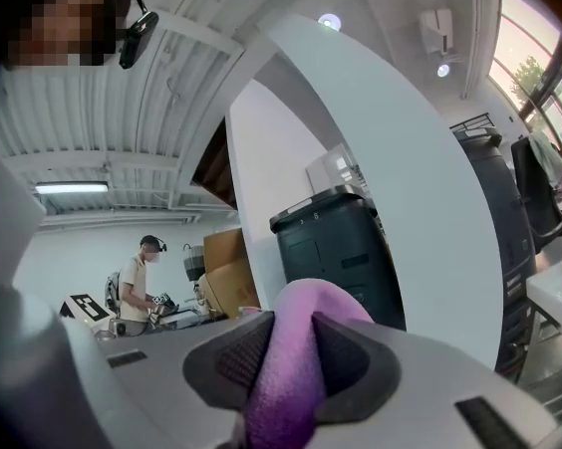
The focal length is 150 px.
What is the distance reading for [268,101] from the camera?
81.65 inches

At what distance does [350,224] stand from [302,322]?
0.58 metres

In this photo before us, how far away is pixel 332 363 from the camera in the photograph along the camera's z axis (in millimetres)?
71

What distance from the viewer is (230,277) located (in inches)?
39.41

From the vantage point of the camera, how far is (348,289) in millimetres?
563

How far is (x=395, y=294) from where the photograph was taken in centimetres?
49.3

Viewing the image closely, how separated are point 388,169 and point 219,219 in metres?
4.12

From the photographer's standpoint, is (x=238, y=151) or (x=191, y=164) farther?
(x=191, y=164)

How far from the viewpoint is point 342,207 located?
0.62 metres

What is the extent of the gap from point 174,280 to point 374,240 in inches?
139.64

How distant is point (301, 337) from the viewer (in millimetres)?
86

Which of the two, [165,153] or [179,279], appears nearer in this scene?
[165,153]

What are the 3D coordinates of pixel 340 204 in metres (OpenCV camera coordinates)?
(0.257, -0.090, 0.627)

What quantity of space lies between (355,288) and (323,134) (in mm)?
4052

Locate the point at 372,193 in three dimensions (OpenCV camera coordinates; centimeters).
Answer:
(18.5, -6.6, 27.7)

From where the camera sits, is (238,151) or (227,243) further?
(238,151)

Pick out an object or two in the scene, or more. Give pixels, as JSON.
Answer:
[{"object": "cloth", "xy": [294, 377]}]

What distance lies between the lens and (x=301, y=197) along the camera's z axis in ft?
5.18
